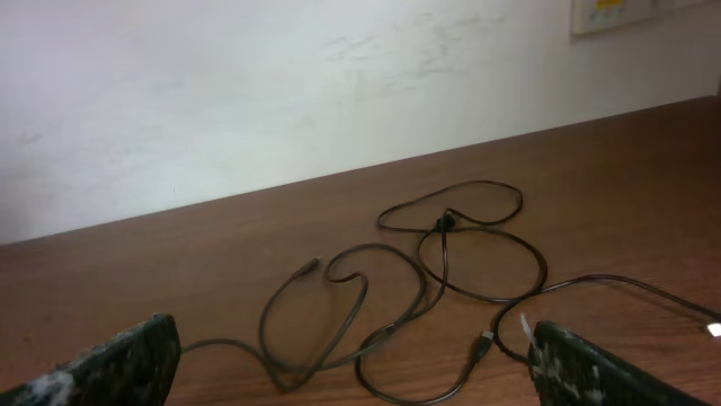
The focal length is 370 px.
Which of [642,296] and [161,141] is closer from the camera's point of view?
[642,296]

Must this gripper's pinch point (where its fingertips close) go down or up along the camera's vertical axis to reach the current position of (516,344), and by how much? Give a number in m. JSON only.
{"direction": "down", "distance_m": 0.073}

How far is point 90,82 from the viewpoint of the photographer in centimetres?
56.4

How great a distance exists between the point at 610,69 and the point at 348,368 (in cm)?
60.0

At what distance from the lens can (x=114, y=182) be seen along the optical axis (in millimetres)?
635

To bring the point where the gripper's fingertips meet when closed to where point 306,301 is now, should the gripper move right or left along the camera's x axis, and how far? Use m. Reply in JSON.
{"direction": "left", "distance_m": 0.050}

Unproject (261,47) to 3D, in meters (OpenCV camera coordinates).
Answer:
(-0.144, -0.232, 0.549)

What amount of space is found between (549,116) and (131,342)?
665 millimetres

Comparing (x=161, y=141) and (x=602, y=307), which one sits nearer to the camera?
(x=602, y=307)

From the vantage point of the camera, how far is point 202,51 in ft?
1.800

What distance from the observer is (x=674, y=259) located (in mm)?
310

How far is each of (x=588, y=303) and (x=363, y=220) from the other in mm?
264

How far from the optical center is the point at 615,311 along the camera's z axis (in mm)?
280

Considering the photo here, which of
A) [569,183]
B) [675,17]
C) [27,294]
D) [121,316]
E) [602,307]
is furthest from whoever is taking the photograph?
[675,17]

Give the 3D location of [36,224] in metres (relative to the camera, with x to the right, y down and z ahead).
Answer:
(-0.592, 0.043, 0.668)

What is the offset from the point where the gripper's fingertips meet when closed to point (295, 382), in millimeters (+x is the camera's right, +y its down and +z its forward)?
(-49, 108, 193)

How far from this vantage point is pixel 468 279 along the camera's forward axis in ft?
1.129

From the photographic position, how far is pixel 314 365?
29.7 centimetres

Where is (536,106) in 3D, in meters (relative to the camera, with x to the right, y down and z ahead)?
(0.294, -0.156, 0.596)

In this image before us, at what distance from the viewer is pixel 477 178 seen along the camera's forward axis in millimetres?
508

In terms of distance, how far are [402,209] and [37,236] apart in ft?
2.265

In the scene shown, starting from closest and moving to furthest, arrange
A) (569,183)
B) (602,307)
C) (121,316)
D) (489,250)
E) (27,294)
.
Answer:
(602,307)
(489,250)
(121,316)
(569,183)
(27,294)

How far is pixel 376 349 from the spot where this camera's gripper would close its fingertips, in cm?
22.2

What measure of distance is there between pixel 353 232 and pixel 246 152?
0.272m

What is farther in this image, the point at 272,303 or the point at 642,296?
the point at 272,303

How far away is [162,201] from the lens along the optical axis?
2.144 ft

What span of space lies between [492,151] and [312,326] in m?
0.398
